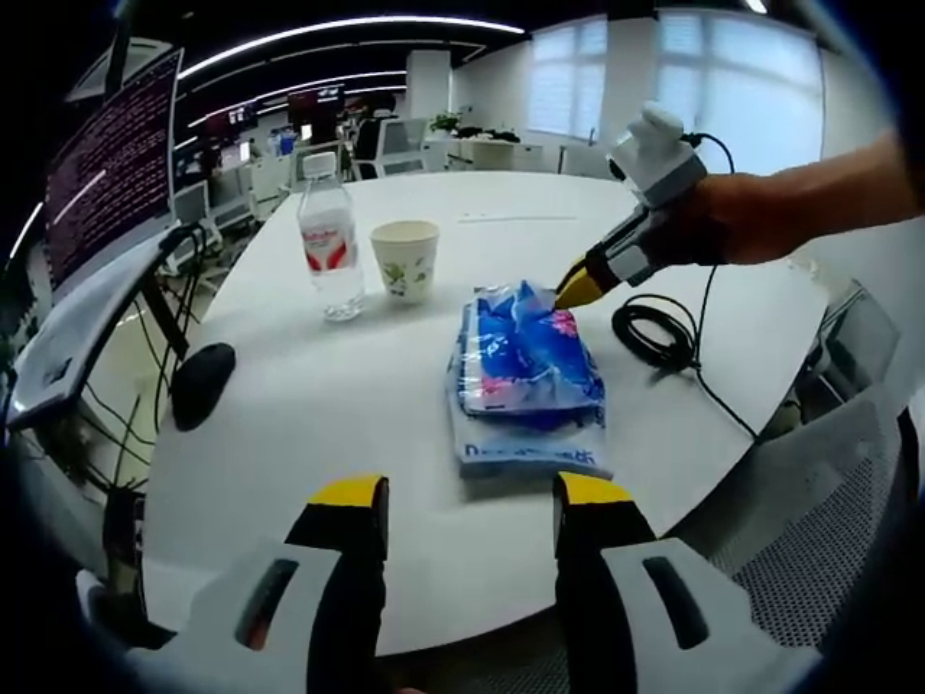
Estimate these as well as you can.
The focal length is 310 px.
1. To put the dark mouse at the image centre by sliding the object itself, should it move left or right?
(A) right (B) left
(A) right
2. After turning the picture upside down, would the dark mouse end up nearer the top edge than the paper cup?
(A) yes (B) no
(A) yes
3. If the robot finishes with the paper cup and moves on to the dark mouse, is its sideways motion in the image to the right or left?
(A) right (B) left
(B) left
